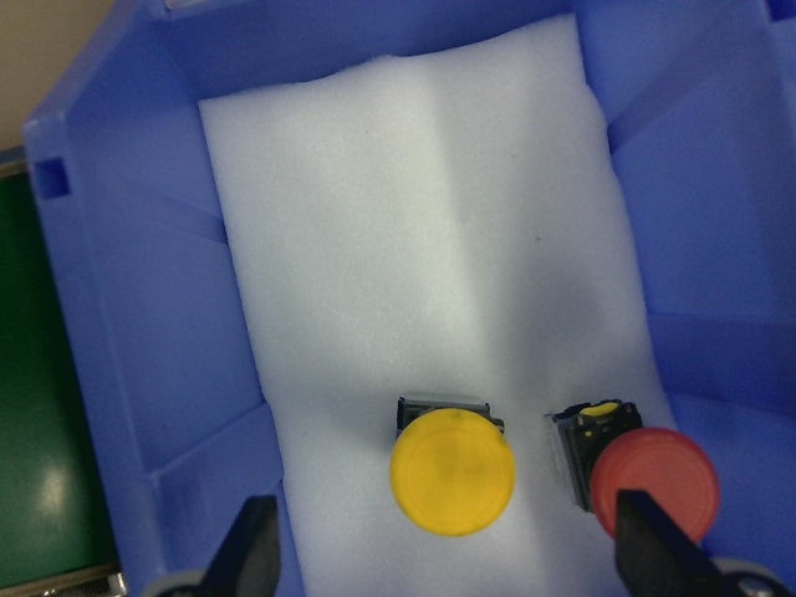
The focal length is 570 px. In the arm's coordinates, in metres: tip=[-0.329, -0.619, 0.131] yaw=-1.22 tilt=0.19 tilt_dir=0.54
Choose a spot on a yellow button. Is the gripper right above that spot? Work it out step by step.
Yellow button: at (452, 467)
Where the gripper would land: (442, 494)
Gap right in the image ≈ 0.003 m
Gap up in the image ≈ 0.008 m
Image right, in the arm's axes = (cos(yaw), sin(yaw)) = (cos(-1.22), sin(-1.22)) = (0.344, -0.939)
Image up, in the arm's axes = (-sin(yaw), cos(yaw)) = (0.939, 0.344)
Move = gap right × image right + gap up × image up = 0.003 × (0.344, -0.939) + 0.008 × (0.939, 0.344) = (0.009, 0.000) m
Goal = tip + move = (-0.329, -0.619) + (0.009, 0.000) = (-0.320, -0.619) m
Length of the move = √(0.009² + 0.000²) = 0.009 m
Lined up (within 0.02 m)? 0.009 < 0.02, so yes
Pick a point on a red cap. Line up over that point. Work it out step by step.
Red cap: at (659, 460)
Where the gripper would land: (442, 494)
Gap right in the image ≈ 0.068 m
Gap up in the image ≈ 0.009 m
Image right, in the arm's axes = (cos(yaw), sin(yaw)) = (cos(-1.22), sin(-1.22)) = (0.344, -0.939)
Image up, in the arm's axes = (-sin(yaw), cos(yaw)) = (0.939, 0.344)
Move = gap right × image right + gap up × image up = 0.068 × (0.344, -0.939) + 0.009 × (0.939, 0.344) = (0.032, -0.061) m
Goal = tip + move = (-0.329, -0.619) + (0.032, -0.061) = (-0.297, -0.680) m
Length of the move = √(0.032² + (-0.061)²) = 0.069 m
Lined up before the move (within 0.02 m)? 0.069 ≥ 0.02, so no
